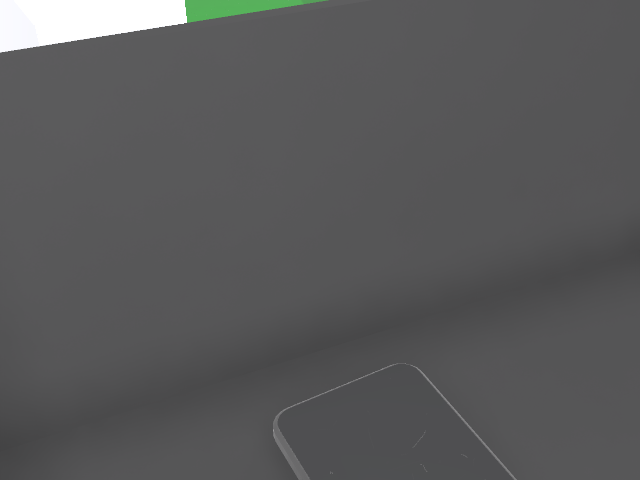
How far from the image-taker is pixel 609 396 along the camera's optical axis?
0.344 metres

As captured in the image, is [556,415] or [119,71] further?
[556,415]

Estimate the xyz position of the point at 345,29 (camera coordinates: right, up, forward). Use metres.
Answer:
(0.009, 0.076, 0.278)

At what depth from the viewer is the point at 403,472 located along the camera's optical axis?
0.303 metres

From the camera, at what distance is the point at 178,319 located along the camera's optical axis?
32.2 centimetres

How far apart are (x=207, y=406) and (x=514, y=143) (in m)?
0.180

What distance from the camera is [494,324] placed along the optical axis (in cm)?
38.2

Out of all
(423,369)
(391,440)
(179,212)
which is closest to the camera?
(179,212)

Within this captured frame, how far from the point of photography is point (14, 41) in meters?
1.623

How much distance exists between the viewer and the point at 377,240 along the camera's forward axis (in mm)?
343

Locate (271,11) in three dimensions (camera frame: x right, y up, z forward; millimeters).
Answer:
(-17, 79, 267)

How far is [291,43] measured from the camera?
10.71 inches

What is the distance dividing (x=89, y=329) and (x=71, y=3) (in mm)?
1227

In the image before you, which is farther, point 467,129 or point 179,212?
point 467,129

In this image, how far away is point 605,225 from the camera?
405 mm

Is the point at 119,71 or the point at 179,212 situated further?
the point at 179,212

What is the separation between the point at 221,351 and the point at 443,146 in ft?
0.435

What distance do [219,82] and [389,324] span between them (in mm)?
162

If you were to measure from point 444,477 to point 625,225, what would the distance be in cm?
18.9

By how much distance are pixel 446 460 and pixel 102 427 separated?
14.7 cm

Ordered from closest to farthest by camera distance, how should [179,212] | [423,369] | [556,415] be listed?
[179,212]
[556,415]
[423,369]

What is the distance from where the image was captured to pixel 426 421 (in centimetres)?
32.3

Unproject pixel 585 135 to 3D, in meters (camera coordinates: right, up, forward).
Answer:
(0.124, 0.049, 0.360)
